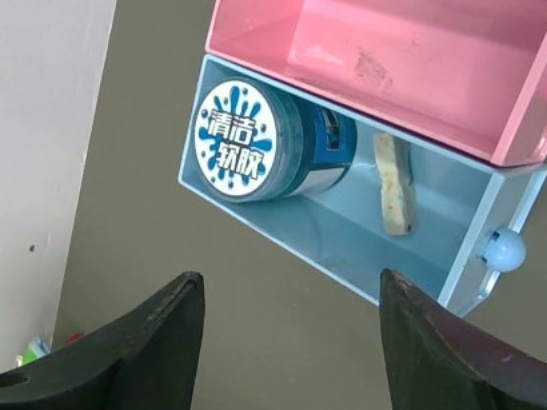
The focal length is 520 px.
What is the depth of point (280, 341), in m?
0.36
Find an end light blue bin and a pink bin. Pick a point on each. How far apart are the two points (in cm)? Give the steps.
End light blue bin: at (470, 190), depth: about 27.0 cm
Pink bin: at (458, 39), depth: about 26.7 cm
Offset across the image: about 7.8 cm
Depth offset = 27.0 - 26.7 = 0.3 cm
Straight-line distance = sqrt(offset across the image^2 + depth offset^2) = sqrt(7.8^2 + 0.3^2) = 7.8 cm
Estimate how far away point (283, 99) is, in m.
0.26
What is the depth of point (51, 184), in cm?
46.1
